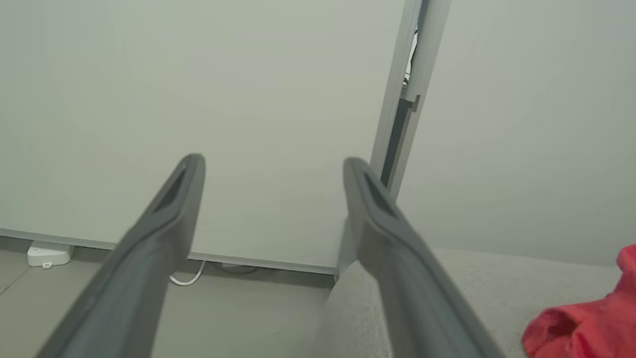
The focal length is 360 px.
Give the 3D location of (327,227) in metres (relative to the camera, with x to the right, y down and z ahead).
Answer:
(0.018, 0.108, 0.806)

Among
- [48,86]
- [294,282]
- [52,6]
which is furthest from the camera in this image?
[294,282]

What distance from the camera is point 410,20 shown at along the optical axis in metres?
0.628

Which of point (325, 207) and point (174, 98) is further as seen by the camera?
point (325, 207)

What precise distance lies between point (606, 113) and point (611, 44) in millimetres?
134

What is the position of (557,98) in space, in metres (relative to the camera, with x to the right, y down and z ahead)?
(0.458, -0.156, 0.705)

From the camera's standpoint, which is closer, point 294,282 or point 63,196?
point 63,196

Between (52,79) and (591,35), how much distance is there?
1023 millimetres

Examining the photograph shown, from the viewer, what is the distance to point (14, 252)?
0.801m

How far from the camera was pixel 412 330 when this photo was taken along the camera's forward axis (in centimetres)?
6.7

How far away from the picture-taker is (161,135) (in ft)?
2.247

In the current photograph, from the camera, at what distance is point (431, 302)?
0.069 meters

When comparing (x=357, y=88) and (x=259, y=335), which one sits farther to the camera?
(x=259, y=335)

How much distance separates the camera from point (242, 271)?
90.5cm

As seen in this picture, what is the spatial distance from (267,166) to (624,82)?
706 mm

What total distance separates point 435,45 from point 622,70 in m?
0.363

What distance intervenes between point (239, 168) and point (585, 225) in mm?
774

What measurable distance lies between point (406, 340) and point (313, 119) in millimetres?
643

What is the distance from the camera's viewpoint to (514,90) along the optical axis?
69.4cm

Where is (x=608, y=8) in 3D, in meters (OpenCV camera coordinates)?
(0.517, -0.303, 0.636)

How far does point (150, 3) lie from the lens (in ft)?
1.898

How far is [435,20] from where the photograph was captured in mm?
631

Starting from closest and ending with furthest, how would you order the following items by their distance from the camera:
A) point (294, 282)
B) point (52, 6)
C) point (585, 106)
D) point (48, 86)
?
1. point (52, 6)
2. point (48, 86)
3. point (585, 106)
4. point (294, 282)
